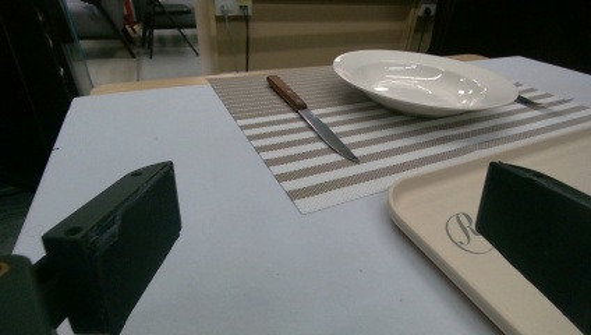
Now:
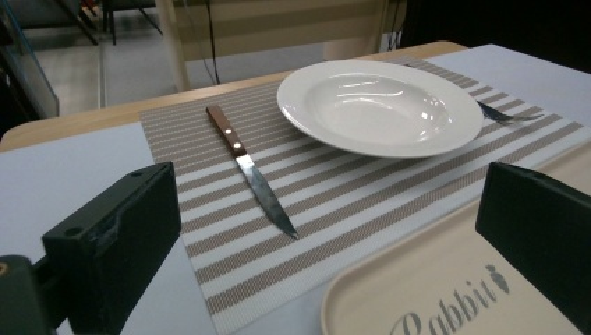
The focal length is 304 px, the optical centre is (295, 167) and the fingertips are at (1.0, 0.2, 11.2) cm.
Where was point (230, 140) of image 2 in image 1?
[292, 97]
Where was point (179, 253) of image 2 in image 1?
[258, 163]
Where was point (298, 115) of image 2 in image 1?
[352, 78]
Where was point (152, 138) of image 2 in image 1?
[222, 94]
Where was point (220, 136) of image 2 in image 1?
[281, 96]
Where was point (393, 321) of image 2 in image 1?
[448, 216]
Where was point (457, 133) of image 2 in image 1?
[495, 100]
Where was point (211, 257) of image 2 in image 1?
[286, 168]
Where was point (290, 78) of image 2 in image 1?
[342, 57]
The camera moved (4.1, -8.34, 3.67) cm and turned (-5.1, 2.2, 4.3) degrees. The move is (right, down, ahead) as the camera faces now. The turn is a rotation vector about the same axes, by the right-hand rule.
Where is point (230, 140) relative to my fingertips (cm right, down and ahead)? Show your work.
Same point in image 1: (292, 97)
Lens distortion: small
With the camera's turn undone = (292, 97) rotated by (5.1, -2.2, -4.3) degrees = (274, 69)
Shift in y = 69 - 140 = -71 px
Pixels from centre = 69 - 167 = -98 px
Depth = (focal length × move down - pixels from centre × move ahead) / shift = (304 × (-8.34) - (-98) × 3.67) / (-71) = (-2535.36 - (-359.66)) / (-71) = -2175.7 / (-71) = 30.6 cm
Right of the camera = (x - centre x) × depth / focal length = (230 - 295) × 30.6 / 304 = -6.5 cm
Down from the camera = (y - centre y) × depth / focal length = (140 - 167) × 30.6 / 304 = -2.7 cm
Offset = (right, down, depth) - fingertips = (-6.5, -2.7, 30.6) - (1.0, 0.2, 11.2) = (-7.5, -2.9, 19.4) cm
Between the fingers? no
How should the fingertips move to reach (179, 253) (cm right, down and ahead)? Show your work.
Same point in image 1: (258, 163)
Lens distortion: small
With the camera's turn undone = (258, 163) rotated by (5.1, -2.2, -4.3) degrees = (245, 139)
Shift in y = 139 - 253 = -114 px
Pixels from centre = 139 - 167 = -28 px
Depth = (focal length × move down - pixels from centre × move ahead) / shift = (304 × (-8.34) - (-28) × 3.67) / (-114) = (-2535.36 - (-102.76)) / (-114) = -2432.6 / (-114) = 21.3 cm
Right of the camera = (x - centre x) × depth / focal length = (179 - 295) × 21.3 / 304 = -8.1 cm
Down from the camera = (y - centre y) × depth / focal length = (253 - 167) × 21.3 / 304 = 6.0 cm
Offset = (right, down, depth) - fingertips = (-8.1, 6.0, 21.3) - (1.0, 0.2, 11.2) = (-9.1, 5.8, 10.1) cm
Between the fingers? no
